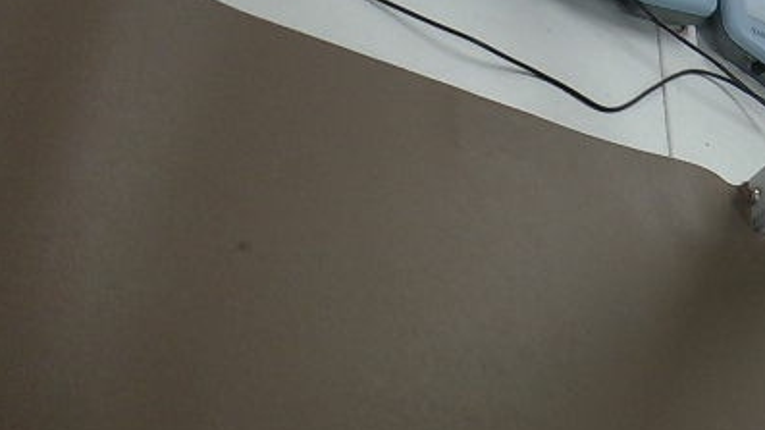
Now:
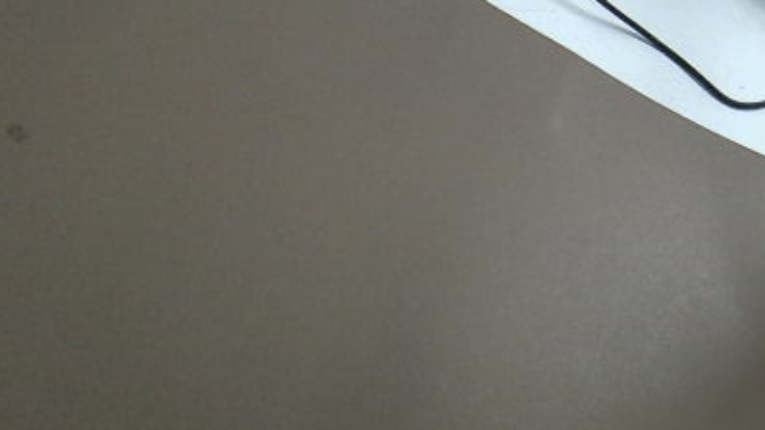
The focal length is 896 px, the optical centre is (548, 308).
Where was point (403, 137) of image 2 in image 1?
[451, 195]
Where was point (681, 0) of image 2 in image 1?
[549, 38]
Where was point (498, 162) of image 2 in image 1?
[509, 198]
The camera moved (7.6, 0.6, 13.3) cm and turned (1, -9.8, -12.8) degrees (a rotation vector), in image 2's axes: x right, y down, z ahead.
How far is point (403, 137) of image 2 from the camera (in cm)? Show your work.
Match in image 1: (451, 195)
Lens distortion: small
Corrected for the turn = (451, 195) rotated by (-1, 9.8, 12.8) degrees = (629, 209)
Disparity in x = 629 - 403 = 226 px
Pixels from centre = 629 - 548 = 81 px
Depth = (focal length × move right - pixels from centre × move ahead) / disparity = (896 × 7.6 - 81 × 13.3) / 226 = (6809.6 - 1077.3) / 226 = 5732.3 / 226 = 25.4 cm
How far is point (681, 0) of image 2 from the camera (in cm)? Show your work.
Match in image 1: (549, 38)
Lens distortion: small
Corrected for the turn = (549, 38) rotated by (-1, 9.8, 12.8) degrees = (762, 74)
Disparity in x = 762 - 681 = 81 px
Pixels from centre = 762 - 548 = 214 px
Depth = (focal length × move right - pixels from centre × move ahead) / disparity = (896 × 7.6 - 214 × 13.3) / 81 = (6809.6 - 2846.2) / 81 = 3963.4 / 81 = 48.9 cm
